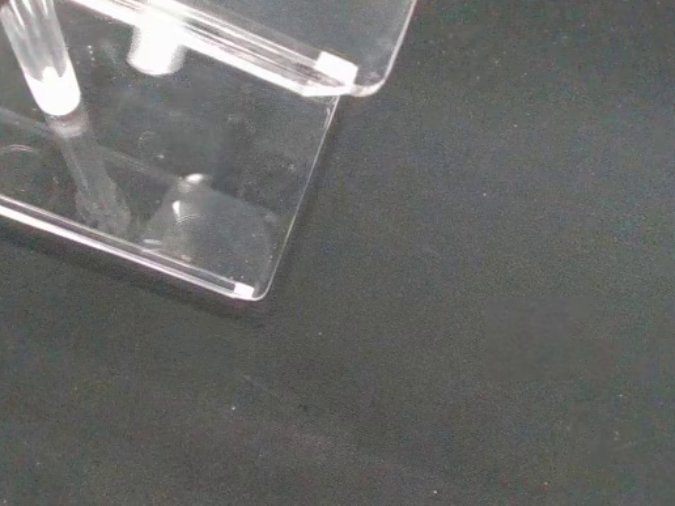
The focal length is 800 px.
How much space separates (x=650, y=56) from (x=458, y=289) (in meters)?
0.139

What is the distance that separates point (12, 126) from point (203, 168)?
2.82 inches

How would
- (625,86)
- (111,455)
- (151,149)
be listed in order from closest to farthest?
(111,455) < (151,149) < (625,86)

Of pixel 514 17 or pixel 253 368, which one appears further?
pixel 514 17

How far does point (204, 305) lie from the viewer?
0.299 meters

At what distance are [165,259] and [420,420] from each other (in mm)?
115

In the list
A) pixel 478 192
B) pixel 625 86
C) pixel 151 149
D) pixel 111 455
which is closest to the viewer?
pixel 111 455

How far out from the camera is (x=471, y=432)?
1.007 ft

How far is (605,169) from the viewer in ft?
1.119

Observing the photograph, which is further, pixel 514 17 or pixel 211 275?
pixel 514 17

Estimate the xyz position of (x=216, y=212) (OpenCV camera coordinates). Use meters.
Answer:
(-0.046, -0.016, 0.306)

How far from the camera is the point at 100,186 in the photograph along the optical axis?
30.0 centimetres

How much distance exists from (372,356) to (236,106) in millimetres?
112

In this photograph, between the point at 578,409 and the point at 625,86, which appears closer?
the point at 578,409

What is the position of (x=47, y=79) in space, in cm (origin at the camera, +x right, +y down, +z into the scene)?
(-9.9, -6.0, 27.6)

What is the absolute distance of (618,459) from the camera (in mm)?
315

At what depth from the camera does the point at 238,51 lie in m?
0.138

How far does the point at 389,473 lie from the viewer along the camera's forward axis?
29.8cm

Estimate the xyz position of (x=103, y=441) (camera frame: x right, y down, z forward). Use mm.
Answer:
(-83, 67, 283)

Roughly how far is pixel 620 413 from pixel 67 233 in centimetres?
22.5

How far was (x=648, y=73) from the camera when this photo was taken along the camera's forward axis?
355 mm

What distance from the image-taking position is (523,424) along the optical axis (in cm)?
31.1

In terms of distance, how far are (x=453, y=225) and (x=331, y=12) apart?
0.193 m
